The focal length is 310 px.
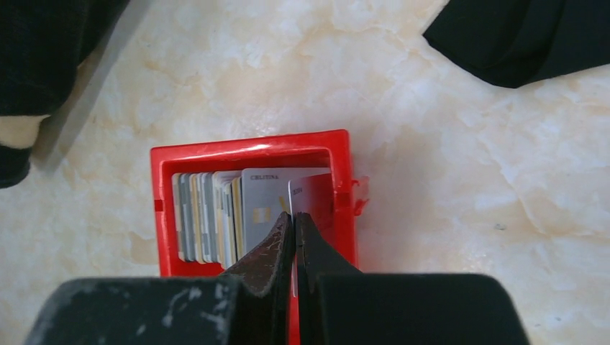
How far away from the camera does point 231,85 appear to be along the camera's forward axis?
256mm

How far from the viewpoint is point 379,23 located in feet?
0.721

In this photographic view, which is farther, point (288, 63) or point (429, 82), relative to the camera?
point (288, 63)

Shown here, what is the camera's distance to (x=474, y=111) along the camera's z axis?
0.205 metres

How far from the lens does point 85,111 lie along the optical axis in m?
0.303

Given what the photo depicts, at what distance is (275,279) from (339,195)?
3.40 inches

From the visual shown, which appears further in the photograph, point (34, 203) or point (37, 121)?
point (34, 203)

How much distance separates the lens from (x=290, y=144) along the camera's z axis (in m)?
0.161

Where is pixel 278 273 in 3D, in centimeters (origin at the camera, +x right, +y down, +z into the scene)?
(-0.7, 2.5, 7.8)

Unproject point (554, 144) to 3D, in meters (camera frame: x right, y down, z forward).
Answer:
(0.156, -0.019, 0.192)

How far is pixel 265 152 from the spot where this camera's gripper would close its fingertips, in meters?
0.040

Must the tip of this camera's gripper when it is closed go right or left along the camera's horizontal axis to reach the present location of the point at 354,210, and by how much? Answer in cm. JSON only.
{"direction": "right", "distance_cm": 2.8}

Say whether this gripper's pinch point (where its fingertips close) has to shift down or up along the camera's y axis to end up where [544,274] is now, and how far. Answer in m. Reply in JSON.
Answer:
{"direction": "down", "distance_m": 0.043}

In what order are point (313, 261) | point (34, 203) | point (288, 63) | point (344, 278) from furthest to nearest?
point (34, 203) → point (288, 63) → point (313, 261) → point (344, 278)

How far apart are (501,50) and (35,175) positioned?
43.7cm

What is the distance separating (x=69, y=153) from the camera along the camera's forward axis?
31.2 cm

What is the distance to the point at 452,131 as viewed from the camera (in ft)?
0.686

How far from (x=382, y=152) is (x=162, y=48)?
211 millimetres

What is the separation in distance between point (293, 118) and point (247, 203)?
94mm

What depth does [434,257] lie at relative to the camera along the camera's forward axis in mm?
215

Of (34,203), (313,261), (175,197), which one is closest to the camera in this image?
(313,261)

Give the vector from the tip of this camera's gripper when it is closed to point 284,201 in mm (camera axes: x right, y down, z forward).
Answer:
(-8, -5, 30)

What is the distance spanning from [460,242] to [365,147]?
0.092m

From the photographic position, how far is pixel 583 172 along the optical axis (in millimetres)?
189

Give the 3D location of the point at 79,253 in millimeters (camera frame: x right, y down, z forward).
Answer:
(-230, 80, 313)

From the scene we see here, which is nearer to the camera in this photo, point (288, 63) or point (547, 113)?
point (547, 113)

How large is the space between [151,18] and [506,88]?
292 mm
